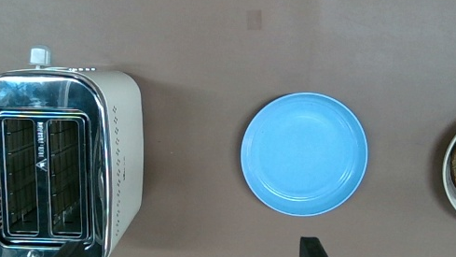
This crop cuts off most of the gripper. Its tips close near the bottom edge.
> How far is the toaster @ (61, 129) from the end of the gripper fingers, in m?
0.325 metres
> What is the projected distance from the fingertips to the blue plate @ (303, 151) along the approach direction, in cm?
41.6 centimetres
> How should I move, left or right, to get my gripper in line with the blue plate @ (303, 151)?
Right
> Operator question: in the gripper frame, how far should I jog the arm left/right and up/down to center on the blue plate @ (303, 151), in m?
0.146 metres to the right, 0.042 metres down
